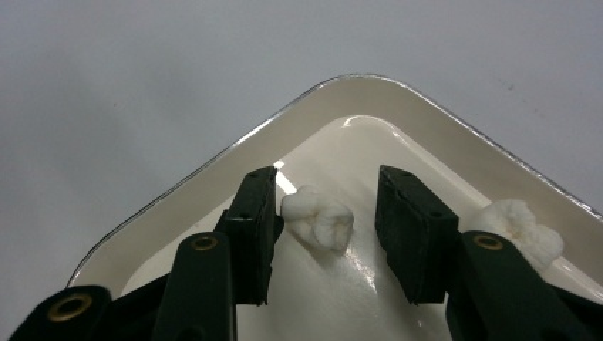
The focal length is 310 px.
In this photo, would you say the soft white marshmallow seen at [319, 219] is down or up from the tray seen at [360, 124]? down
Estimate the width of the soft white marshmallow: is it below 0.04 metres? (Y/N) Y
